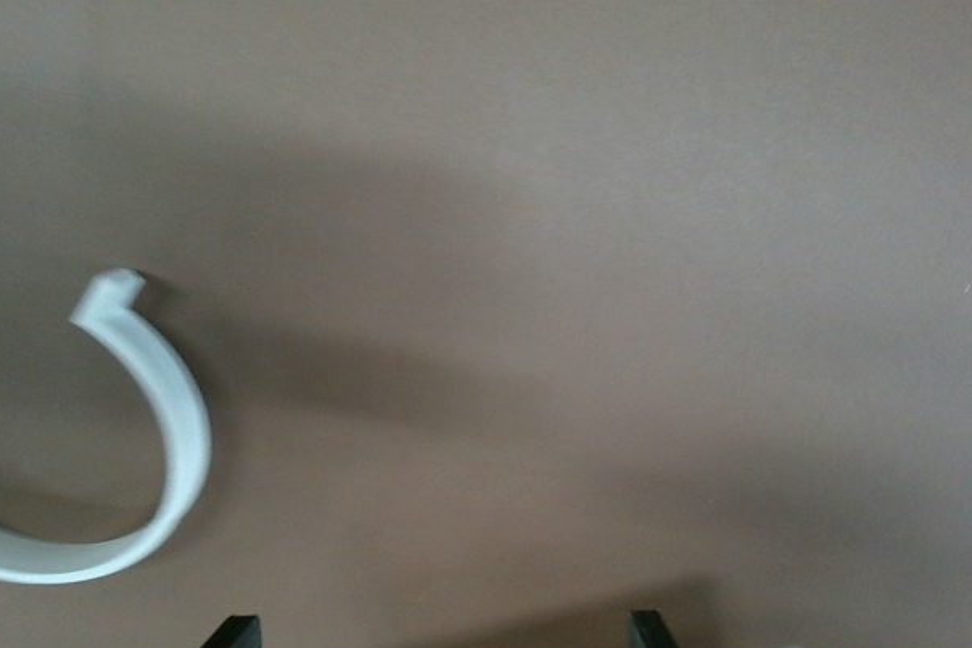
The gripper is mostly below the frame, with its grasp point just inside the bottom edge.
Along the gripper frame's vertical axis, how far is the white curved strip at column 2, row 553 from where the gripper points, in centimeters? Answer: 4 cm down.
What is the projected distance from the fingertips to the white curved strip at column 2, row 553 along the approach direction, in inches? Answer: About 6 in.
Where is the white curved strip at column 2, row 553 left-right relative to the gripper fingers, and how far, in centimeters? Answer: 24 cm left.
